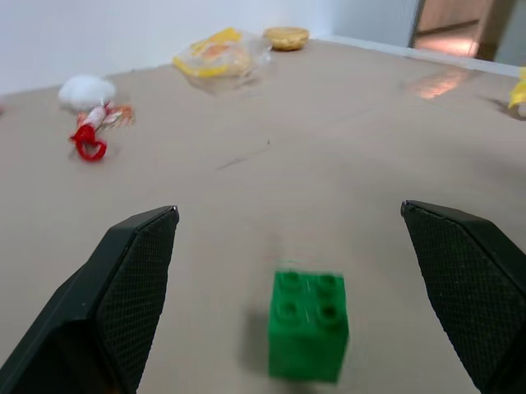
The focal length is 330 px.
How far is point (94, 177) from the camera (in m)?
0.281
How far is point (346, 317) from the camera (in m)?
0.126
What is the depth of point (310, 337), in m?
0.122
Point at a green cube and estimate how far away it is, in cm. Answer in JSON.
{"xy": [308, 324], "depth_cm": 12.4}
